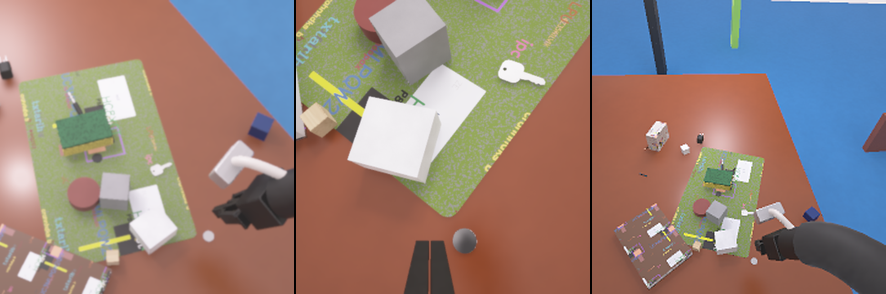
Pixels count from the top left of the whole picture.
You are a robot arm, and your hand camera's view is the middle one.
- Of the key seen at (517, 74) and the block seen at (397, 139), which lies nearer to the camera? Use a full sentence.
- Weighing the key seen at (517, 74) against the block seen at (397, 139) for camera distance, the nearer is the block.
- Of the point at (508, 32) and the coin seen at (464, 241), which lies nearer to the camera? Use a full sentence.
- Weighing the point at (508, 32) against the coin seen at (464, 241) for camera distance, the nearer is the coin seen at (464, 241).
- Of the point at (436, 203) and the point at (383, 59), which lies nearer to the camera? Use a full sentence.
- Weighing the point at (436, 203) against the point at (383, 59) for camera distance, the nearer is the point at (436, 203).
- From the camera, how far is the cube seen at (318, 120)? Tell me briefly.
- The depth of the cube seen at (318, 120) is 10 in.
